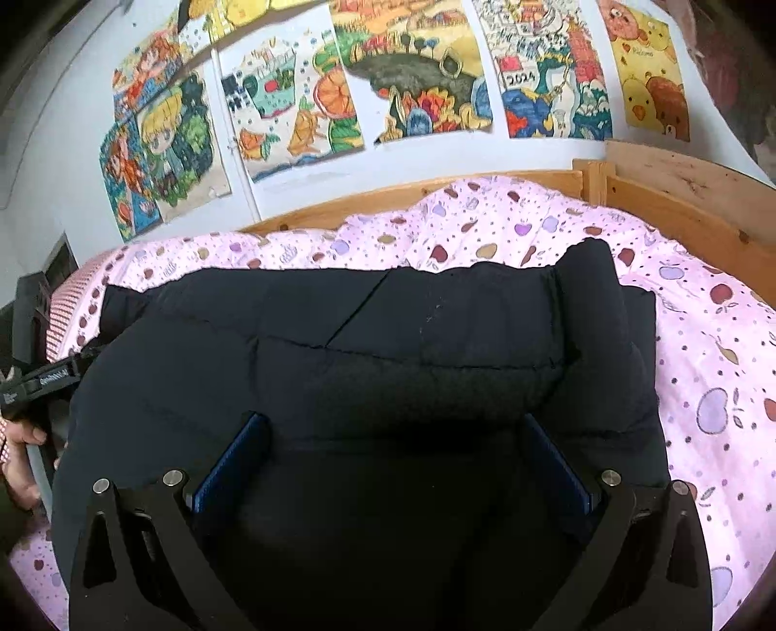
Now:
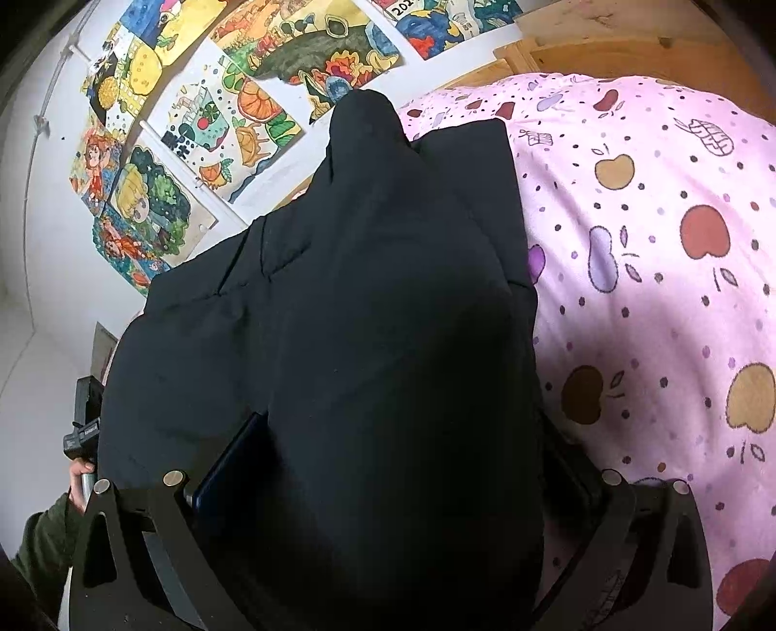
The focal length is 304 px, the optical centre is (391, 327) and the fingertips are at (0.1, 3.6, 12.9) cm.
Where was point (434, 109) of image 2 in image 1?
[540, 208]
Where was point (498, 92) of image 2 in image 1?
[617, 230]
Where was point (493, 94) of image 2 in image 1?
[612, 230]
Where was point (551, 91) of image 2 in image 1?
[667, 258]
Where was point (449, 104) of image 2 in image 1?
[561, 213]
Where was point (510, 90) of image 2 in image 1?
[628, 235]
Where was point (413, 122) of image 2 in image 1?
[514, 207]
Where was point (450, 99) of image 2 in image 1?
[560, 207]
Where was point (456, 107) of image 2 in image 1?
[573, 223]
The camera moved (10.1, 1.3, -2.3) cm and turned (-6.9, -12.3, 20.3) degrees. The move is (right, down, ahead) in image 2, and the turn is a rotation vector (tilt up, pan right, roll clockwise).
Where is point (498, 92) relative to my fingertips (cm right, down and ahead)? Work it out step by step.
Match in image 1: (617, 230)
Lens distortion: too large to triangulate
Depth by eye ≈ 16.4 cm
Right of the camera ≈ 8.0 cm
Down from the camera ≈ -17.5 cm
From the fingertips = (right, down, depth) − fingertips = (8.0, -17.5, 16.4) − (0.1, 3.6, 12.9) = (7.9, -21.1, 3.5) cm
Would closing now pinch that exact spot? no
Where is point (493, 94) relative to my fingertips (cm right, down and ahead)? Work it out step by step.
Match in image 1: (612, 230)
Lens distortion: too large to triangulate
Depth by eye ≈ 16.7 cm
Right of the camera ≈ 7.6 cm
Down from the camera ≈ -17.4 cm
From the fingertips = (right, down, depth) − fingertips = (7.6, -17.4, 16.7) − (0.1, 3.6, 12.9) = (7.5, -21.0, 3.8) cm
Would closing now pinch that exact spot? no
